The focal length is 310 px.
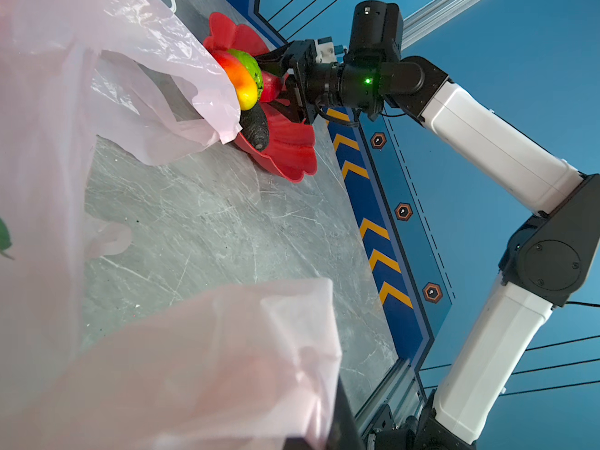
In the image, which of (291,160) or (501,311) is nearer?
(501,311)

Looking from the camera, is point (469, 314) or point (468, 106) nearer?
point (468, 106)

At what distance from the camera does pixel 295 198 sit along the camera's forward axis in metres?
0.539

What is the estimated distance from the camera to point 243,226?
0.403m

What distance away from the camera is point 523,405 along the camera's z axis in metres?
0.616

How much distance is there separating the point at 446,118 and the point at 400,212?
44.8cm

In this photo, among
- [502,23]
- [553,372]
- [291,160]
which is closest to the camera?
[291,160]

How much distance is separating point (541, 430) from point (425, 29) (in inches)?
34.84

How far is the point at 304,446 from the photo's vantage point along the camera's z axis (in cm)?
6.7

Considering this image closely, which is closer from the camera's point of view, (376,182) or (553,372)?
(553,372)

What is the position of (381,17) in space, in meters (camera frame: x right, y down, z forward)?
(0.109, -0.257, 0.387)

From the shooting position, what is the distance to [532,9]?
637 millimetres

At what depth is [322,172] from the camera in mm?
685

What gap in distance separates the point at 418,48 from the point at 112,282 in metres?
0.845

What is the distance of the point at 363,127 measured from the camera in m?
0.845

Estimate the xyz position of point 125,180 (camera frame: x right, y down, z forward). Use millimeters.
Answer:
(-156, -39, 289)

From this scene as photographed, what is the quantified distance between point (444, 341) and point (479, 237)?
0.791ft

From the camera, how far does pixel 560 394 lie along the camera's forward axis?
58.4 cm

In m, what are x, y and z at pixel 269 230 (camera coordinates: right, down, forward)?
(-0.042, 0.007, 0.447)

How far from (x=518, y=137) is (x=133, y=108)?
403 mm

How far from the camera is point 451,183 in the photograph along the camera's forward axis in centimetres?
72.3

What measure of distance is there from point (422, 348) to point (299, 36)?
0.763 meters

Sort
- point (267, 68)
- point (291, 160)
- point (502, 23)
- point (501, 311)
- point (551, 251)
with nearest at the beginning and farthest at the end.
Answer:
point (551, 251) < point (501, 311) < point (267, 68) < point (291, 160) < point (502, 23)
